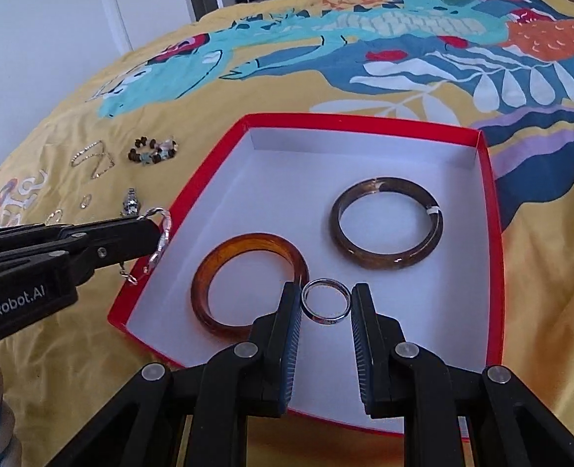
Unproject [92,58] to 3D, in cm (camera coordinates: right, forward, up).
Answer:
(-151.6, 165.8, 125.3)

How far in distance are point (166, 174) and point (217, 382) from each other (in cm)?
27.4

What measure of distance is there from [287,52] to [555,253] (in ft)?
1.567

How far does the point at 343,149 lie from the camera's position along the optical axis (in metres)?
0.244

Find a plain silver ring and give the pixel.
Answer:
[324, 301]

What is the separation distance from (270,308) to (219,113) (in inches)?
10.50

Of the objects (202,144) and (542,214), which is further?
(202,144)

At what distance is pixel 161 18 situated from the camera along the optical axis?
1.542 m

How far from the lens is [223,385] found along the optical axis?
0.067 meters

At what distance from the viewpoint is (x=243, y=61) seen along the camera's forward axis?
1.538ft

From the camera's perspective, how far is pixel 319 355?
0.513 feet

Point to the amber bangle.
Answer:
[248,246]

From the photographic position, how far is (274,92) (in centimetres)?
34.8

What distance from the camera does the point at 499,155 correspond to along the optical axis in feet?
0.672

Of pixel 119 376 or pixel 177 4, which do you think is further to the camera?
pixel 177 4

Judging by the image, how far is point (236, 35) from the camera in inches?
24.28

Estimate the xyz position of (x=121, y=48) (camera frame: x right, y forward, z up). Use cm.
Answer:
(-142.3, 188.1, 145.7)

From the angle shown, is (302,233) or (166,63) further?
(166,63)

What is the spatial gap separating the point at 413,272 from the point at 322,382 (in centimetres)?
8.4
